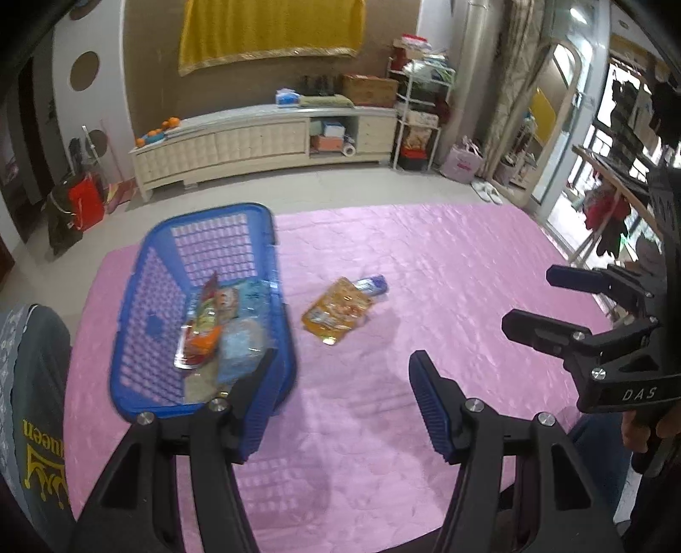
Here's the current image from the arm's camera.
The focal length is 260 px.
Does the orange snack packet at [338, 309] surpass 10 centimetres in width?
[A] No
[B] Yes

A

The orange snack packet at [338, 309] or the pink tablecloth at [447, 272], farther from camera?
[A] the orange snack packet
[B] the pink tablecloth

B

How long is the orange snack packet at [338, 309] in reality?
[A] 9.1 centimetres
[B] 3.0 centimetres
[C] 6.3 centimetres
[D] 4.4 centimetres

A

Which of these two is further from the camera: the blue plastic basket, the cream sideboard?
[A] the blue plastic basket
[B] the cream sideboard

B

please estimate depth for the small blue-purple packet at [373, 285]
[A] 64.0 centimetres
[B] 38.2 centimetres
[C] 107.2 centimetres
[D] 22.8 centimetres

B

